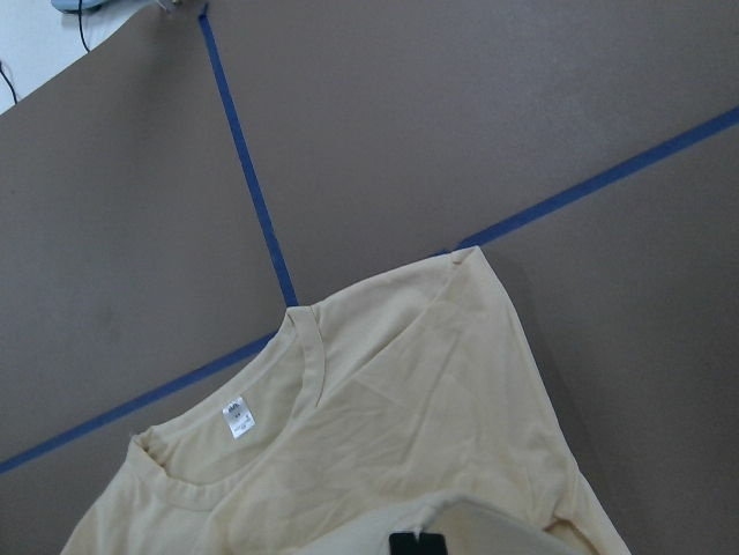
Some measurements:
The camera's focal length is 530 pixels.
### Give the 3D distance separating the spot at (692, 290) and the spot at (666, 496). Tell me briefly.
Best guess: 12.1 cm.

### Which object has the greater depth, the spot at (44, 191) or the spot at (335, 260)? Answer in a sentence.
The farther one is the spot at (44, 191).

### Is the separation between the spot at (628, 452) and the camera under 40 cm?
yes

### camera to the spot at (450, 234) longer than camera to the spot at (656, 241)?
yes

### Depth reading at the spot at (692, 290)? Tell me briefly.
32.3 cm or so.

